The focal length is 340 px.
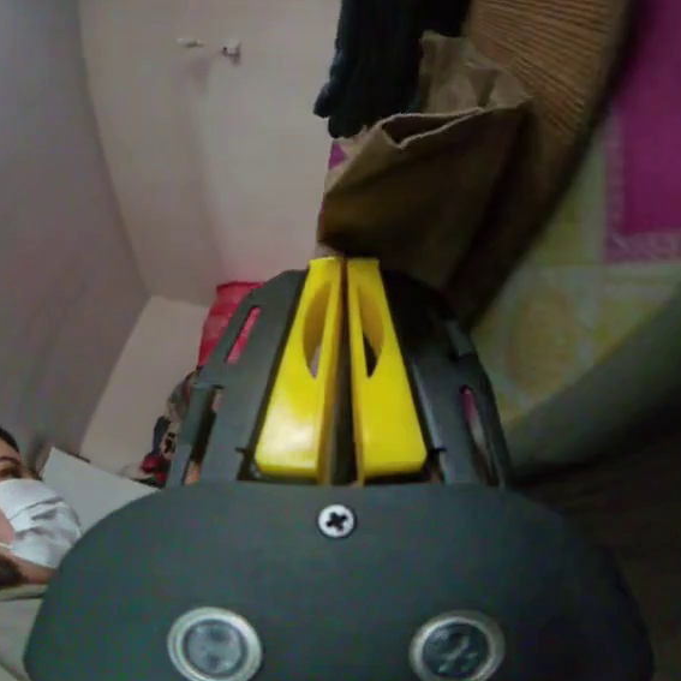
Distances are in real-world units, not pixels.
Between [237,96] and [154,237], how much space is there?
1726 mm

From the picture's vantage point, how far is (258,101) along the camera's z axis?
174.9 centimetres

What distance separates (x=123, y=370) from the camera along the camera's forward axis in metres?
3.29

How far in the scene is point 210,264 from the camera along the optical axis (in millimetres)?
3140

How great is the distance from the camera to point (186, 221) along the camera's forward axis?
2.69 metres

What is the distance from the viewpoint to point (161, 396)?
3.25m

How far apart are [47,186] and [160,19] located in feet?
4.67

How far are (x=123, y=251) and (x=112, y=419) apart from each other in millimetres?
1705

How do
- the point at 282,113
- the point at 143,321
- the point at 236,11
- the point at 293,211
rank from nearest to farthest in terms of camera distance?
the point at 236,11, the point at 282,113, the point at 293,211, the point at 143,321

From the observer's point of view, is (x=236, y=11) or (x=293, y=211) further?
(x=293, y=211)

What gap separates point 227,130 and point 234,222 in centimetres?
84.7

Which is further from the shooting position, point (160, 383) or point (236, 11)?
point (160, 383)

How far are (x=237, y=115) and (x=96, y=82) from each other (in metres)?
1.19

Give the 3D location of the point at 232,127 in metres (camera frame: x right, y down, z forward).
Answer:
(-0.755, -1.393, 1.923)

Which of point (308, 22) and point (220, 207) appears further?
point (220, 207)

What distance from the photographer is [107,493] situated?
2219mm

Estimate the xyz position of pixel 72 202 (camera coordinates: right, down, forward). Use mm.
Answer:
(-2149, -955, 2055)

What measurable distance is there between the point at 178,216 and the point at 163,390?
5.762 feet

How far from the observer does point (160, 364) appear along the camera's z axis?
3389 mm

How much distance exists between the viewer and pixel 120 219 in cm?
272.2

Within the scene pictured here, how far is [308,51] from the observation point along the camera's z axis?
57.27 inches

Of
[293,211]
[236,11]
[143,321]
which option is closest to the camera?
[236,11]

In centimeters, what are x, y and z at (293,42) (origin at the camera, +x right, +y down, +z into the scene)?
(-28.5, -164.6, 141.5)
